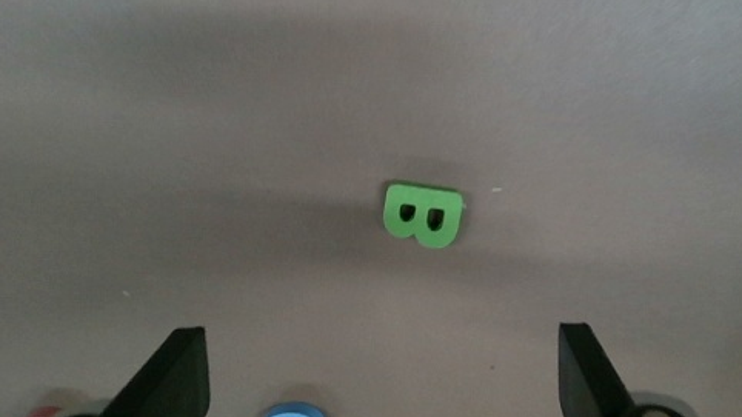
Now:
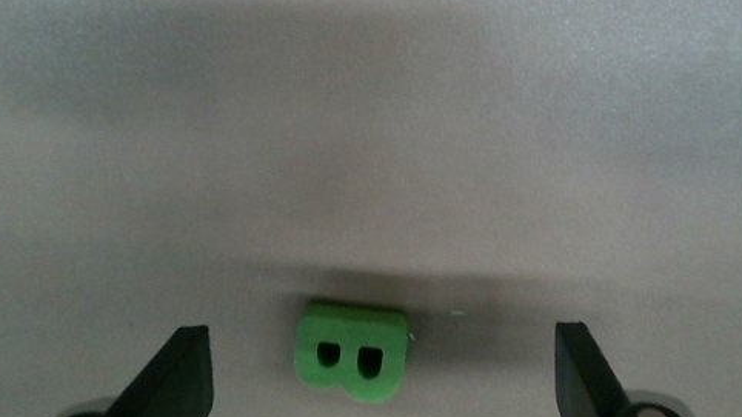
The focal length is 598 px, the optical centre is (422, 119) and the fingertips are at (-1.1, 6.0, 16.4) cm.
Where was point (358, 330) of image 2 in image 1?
[428, 196]
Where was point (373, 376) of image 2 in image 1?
[437, 228]
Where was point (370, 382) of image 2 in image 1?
[435, 233]
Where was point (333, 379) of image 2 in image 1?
[409, 230]
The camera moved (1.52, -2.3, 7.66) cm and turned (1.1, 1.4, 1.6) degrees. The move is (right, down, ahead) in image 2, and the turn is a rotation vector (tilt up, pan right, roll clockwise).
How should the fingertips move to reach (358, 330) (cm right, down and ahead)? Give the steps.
Same point in image 1: (428, 196)
Lens distortion: small
Corrected for the turn = (428, 196) rotated by (-1.1, -1.4, -1.6) degrees = (416, 208)
Shift in y = 208 - 330 = -122 px
Pixels from centre = 208 - 119 = 89 px
Depth = (focal length * move down - pixels from centre * move ahead) / shift = (598 * (-2.3) - 89 * 7.66) / (-122) = (-1375.4 - 681.74) / (-122) = -2057.14 / (-122) = 16.9 cm
Right of the camera = (x - centre x) * depth / focal length = (358 - 422) * 16.9 / 598 = -1.8 cm
Down from the camera = (y - centre y) * depth / focal length = (330 - 119) * 16.9 / 598 = 6.0 cm
Offset = (right, down, depth) - fingertips = (-1.8, 6.0, 16.9) - (-1.1, 6.0, 16.4) = (-0.7, 0.0, 0.5) cm
Between the fingers? maybe
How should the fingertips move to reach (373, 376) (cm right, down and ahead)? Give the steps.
Same point in image 1: (437, 228)
Lens distortion: small
Corrected for the turn = (437, 228) rotated by (-1.1, -1.4, -1.6) degrees = (426, 240)
Shift in y = 240 - 376 = -136 px
Pixels from centre = 240 - 119 = 121 px
Depth = (focal length * move down - pixels from centre * move ahead) / shift = (598 * (-2.3) - 121 * 7.66) / (-136) = (-1375.4 - 926.86) / (-136) = -2302.26 / (-136) = 16.9 cm
Right of the camera = (x - centre x) * depth / focal length = (373 - 422) * 16.9 / 598 = -1.4 cm
Down from the camera = (y - centre y) * depth / focal length = (376 - 119) * 16.9 / 598 = 7.3 cm
Offset = (right, down, depth) - fingertips = (-1.4, 7.3, 16.9) - (-1.1, 6.0, 16.4) = (-0.3, 1.3, 0.5) cm
Between the fingers? maybe
